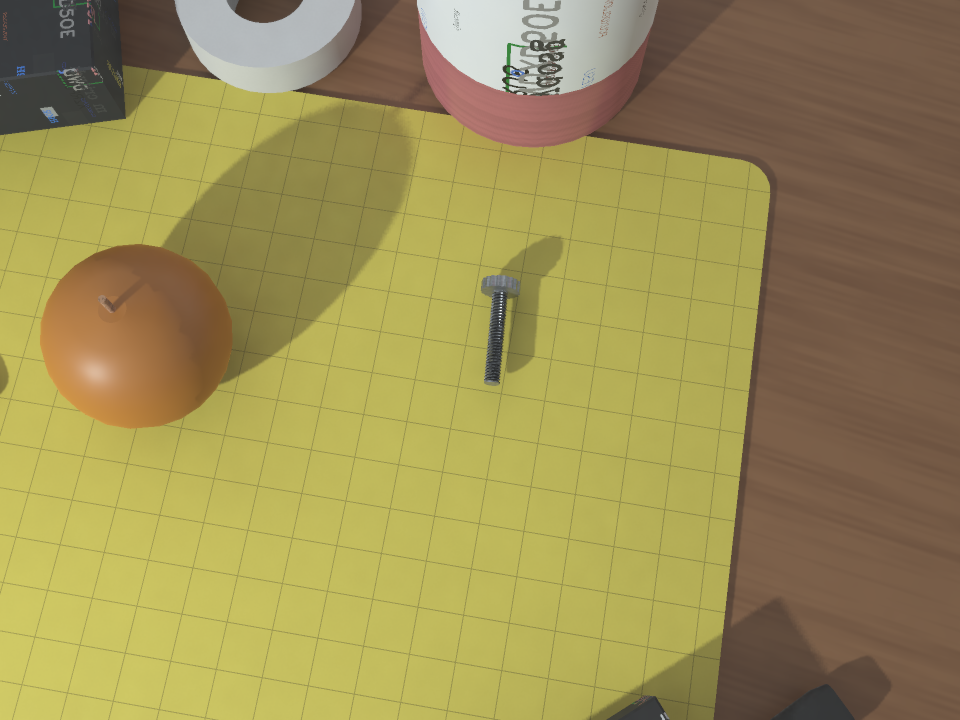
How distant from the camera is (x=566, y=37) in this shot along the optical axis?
365mm

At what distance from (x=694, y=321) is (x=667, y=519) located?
0.074 m

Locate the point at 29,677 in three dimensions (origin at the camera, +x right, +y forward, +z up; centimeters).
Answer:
(-15.3, 38.4, -10.8)

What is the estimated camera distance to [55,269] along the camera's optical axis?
0.425 metres

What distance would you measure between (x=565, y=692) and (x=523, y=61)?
21.2 centimetres

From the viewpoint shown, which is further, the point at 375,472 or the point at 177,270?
the point at 375,472

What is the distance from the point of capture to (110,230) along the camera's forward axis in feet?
1.409

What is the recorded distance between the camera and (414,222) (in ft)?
1.411

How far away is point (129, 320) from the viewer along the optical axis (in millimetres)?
359

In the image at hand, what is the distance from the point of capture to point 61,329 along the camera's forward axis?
36.2 centimetres

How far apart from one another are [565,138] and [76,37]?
18.3 centimetres

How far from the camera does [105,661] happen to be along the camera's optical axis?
38.5 centimetres

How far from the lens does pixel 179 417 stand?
0.383 metres

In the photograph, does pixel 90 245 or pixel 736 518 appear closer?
pixel 736 518

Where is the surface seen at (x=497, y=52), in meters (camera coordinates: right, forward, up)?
(0.006, 0.378, 0.102)

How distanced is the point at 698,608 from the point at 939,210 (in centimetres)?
18.0

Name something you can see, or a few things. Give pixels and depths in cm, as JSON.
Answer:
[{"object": "bolt", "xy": [497, 321], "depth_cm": 40.9}]

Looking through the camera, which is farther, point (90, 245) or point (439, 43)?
point (90, 245)
